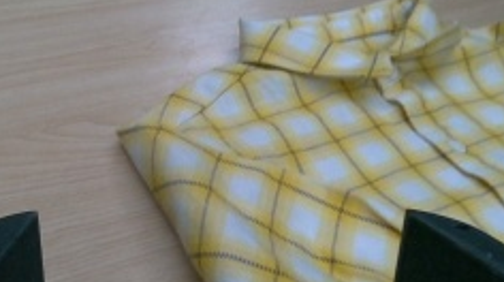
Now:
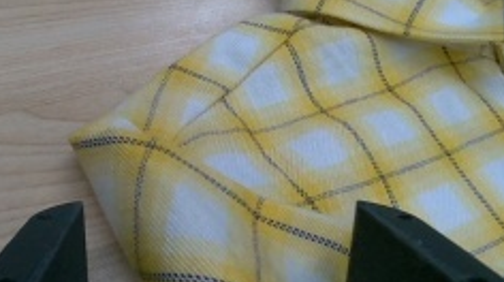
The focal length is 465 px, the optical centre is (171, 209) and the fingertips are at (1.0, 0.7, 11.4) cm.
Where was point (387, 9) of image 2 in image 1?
[301, 59]
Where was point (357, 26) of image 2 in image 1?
[283, 69]
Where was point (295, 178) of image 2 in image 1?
[239, 150]
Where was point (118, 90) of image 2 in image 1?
[140, 109]
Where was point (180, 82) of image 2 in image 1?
[176, 103]
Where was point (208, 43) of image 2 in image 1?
[193, 81]
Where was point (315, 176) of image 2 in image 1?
[251, 150]
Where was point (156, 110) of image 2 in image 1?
[163, 117]
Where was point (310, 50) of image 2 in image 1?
[254, 84]
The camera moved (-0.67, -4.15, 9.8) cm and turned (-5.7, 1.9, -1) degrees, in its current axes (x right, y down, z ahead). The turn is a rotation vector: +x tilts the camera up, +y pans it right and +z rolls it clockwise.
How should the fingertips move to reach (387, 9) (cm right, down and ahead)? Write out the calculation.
In image 1: (301, 59)
Lens distortion: small
With the camera's turn undone = (301, 59) rotated by (5.7, -1.9, 1) degrees = (292, 10)
Parallax in x = 292 − 387 = -95 px
Pixels from centre = 292 − 171 = 121 px
Depth = (focal length × move right − pixels from centre × move ahead) ÷ parallax = (465 × (-0.67) − 121 × 9.8) ÷ (-95) = (-311.55 − 1185.8) ÷ (-95) = -1497.35 ÷ (-95) = 15.8 cm
Right of the camera = (x − centre x) × depth ÷ focal length = (387 − 171) × 15.8 ÷ 465 = 7.3 cm
Down from the camera = (y − centre y) × depth ÷ focal length = (9 − 209) × 15.8 ÷ 465 = -6.8 cm
Offset = (right, down, depth) − fingertips = (7.3, -6.8, 15.8) − (1.0, 0.7, 11.4) = (6.3, -7.5, 4.4) cm
Would the fingertips close on that exact spot? no
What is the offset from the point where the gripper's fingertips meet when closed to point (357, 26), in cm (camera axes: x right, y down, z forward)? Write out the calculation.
In image 1: (283, 69)
Lens distortion: small
With the camera's turn undone = (283, 69) rotated by (5.7, -1.9, 1) degrees = (273, 20)
Parallax in x = 273 − 357 = -84 px
Pixels from centre = 273 − 171 = 102 px
Depth = (focal length × move right − pixels from centre × move ahead) ÷ parallax = (465 × (-0.67) − 102 × 9.8) ÷ (-84) = (-311.55 − 999.6) ÷ (-84) = -1311.15 ÷ (-84) = 15.6 cm
Right of the camera = (x − centre x) × depth ÷ focal length = (357 − 171) × 15.6 ÷ 465 = 6.2 cm
Down from the camera = (y − centre y) × depth ÷ focal length = (26 − 209) × 15.6 ÷ 465 = -6.1 cm
Offset = (right, down, depth) − fingertips = (6.2, -6.1, 15.6) − (1.0, 0.7, 11.4) = (5.2, -6.8, 4.2) cm
Would the fingertips close on that exact spot? no
